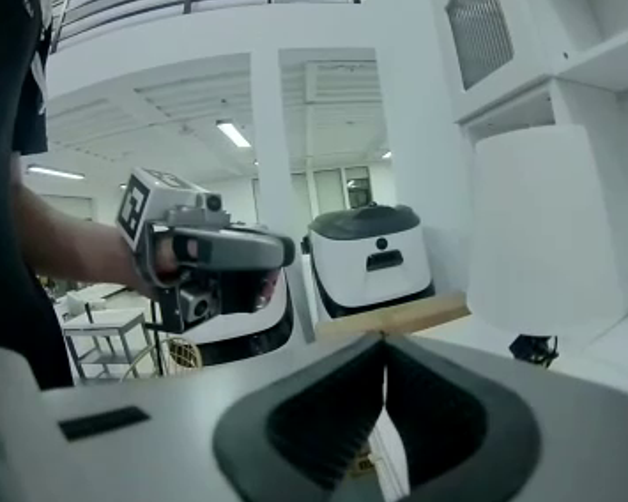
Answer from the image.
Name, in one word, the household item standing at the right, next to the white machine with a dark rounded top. Lamp
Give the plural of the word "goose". Geese
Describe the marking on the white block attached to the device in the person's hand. It has a black-and-white, blocky square pattern like a coded marker.
Please report the distance between the lens and the shade at pixel (x=545, y=228). Measure in centimeters. Roughly is fine. 15 cm
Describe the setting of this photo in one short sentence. It is a bright indoor room with white walls and ceiling lights.
